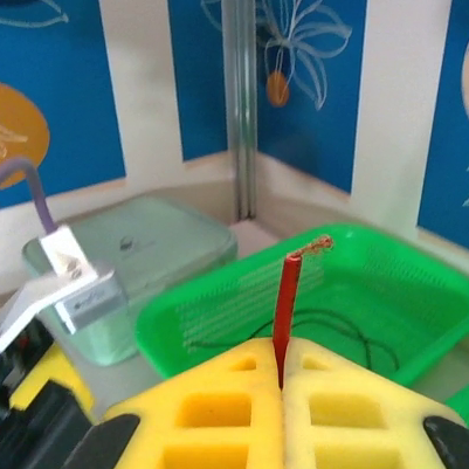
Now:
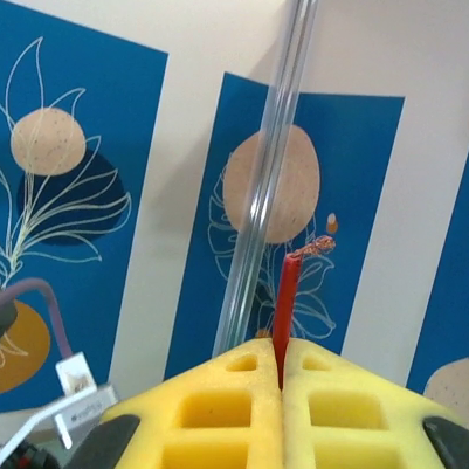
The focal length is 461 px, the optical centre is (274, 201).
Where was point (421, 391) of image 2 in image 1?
[461, 60]
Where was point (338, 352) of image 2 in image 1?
[359, 60]
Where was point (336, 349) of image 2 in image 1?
[356, 58]
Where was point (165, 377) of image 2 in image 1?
[183, 149]
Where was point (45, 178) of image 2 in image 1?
out of view
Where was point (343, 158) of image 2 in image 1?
out of view
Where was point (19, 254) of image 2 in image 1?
out of view
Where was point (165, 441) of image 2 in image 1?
on the gripper
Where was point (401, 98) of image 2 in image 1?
out of view
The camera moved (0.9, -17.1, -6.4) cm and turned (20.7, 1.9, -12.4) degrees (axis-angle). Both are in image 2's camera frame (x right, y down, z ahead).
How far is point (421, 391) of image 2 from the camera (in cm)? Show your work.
Match in image 1: (461, 60)
Lens distortion: small
Without the rotation = (461, 60) rotated by (-20.7, -1.9, 12.4) degrees = (446, 270)
Shift in y = 270 - 391 = -121 px
Pixels from centre = 270 - 201 = 69 px
Depth = (focal length × move down - pixels from centre × move ahead) / shift = (461 × (-17.1) - 69 × (-6.4)) / (-121) = (-7883.1 - (-441.6)) / (-121) = -7441.5 / (-121) = 61.5 cm
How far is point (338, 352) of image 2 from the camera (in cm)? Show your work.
Match in image 1: (359, 60)
Lens distortion: small
Without the rotation = (359, 60) rotated by (-20.7, -1.9, 12.4) degrees = (350, 249)
Shift in y = 249 - 352 = -103 px
Pixels from centre = 249 - 201 = 48 px
Depth = (focal length × move down - pixels from centre × move ahead) / shift = (461 × (-17.1) - 48 × (-6.4)) / (-103) = (-7883.1 - (-307.2)) / (-103) = -7575.9 / (-103) = 73.6 cm
